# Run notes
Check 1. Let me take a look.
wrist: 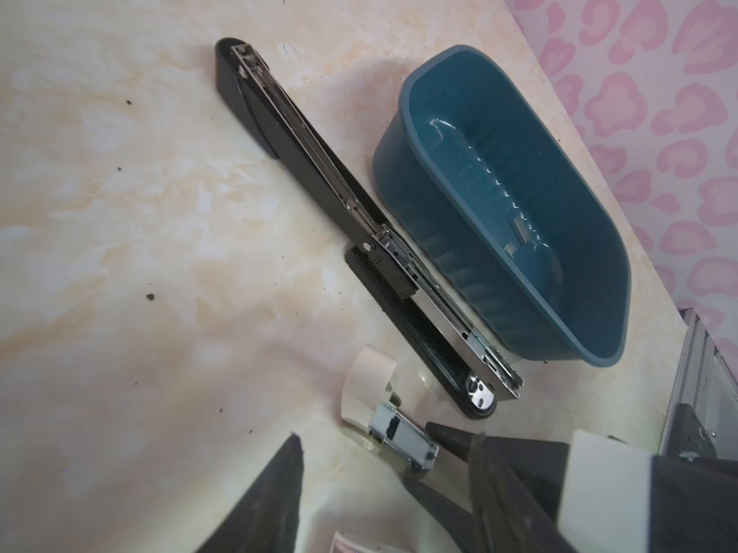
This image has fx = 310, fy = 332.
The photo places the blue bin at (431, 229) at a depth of 21.7 centimeters.
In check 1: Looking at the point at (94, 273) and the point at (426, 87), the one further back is the point at (426, 87).
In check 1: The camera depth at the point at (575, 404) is 28.3 centimeters.
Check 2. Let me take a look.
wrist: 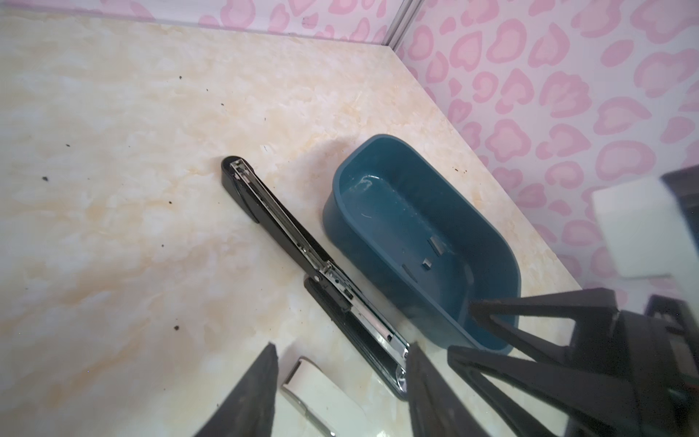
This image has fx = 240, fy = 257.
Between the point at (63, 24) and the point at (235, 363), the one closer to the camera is the point at (235, 363).
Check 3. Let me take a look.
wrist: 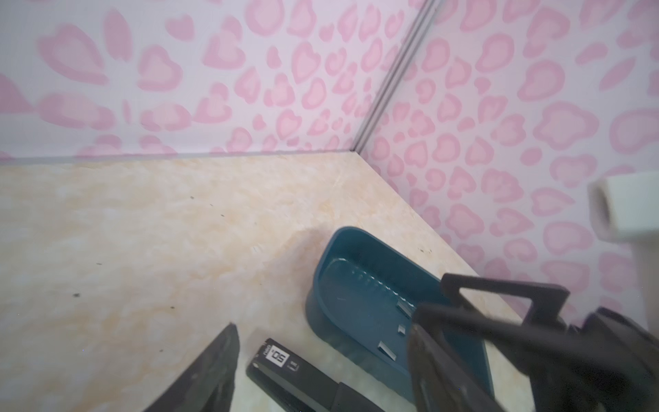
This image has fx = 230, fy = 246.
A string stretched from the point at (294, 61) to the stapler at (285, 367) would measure 48.3 centimeters.
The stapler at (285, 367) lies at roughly 22.7 centimeters from the camera.
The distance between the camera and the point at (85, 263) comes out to 24.9 centimeters.
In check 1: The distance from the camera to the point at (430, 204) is 20.2 centimeters.
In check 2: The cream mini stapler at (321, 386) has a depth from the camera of 18.2 centimeters.
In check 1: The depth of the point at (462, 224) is 19.4 centimeters.
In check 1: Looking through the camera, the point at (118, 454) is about 13.4 centimeters away.
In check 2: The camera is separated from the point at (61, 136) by 21.4 centimeters.
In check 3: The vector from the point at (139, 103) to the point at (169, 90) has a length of 4.8 centimeters.
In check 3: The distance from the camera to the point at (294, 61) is 46.4 centimeters.
